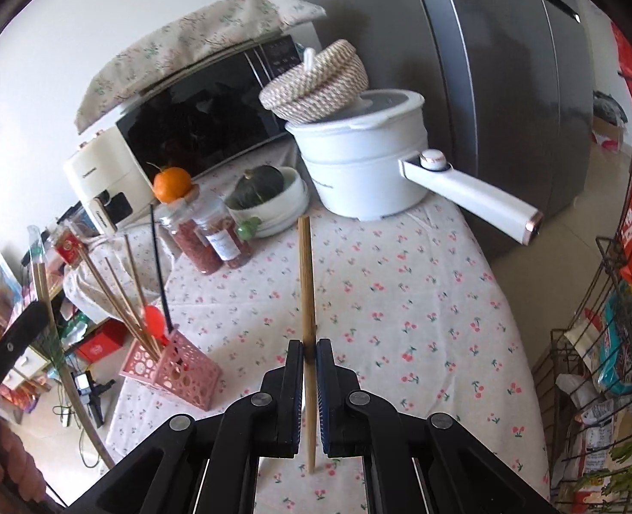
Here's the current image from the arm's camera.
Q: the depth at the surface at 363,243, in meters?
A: roughly 0.410 m
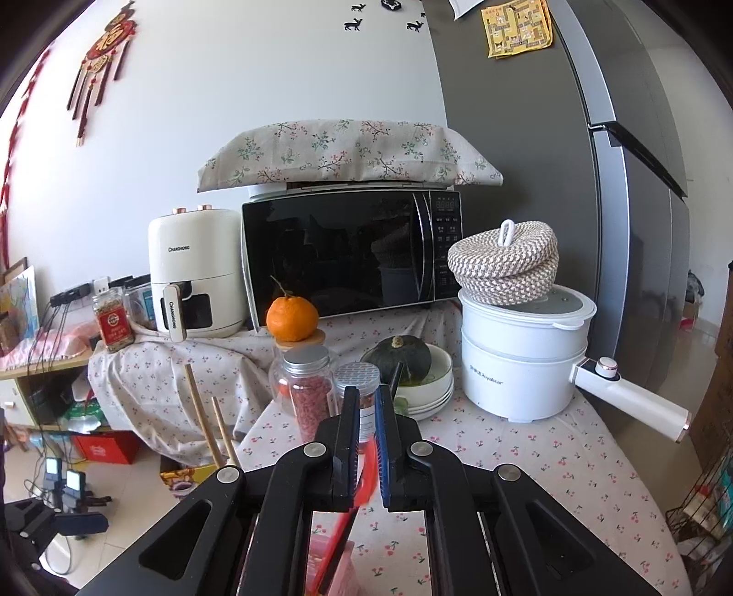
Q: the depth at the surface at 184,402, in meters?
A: roughly 0.504 m
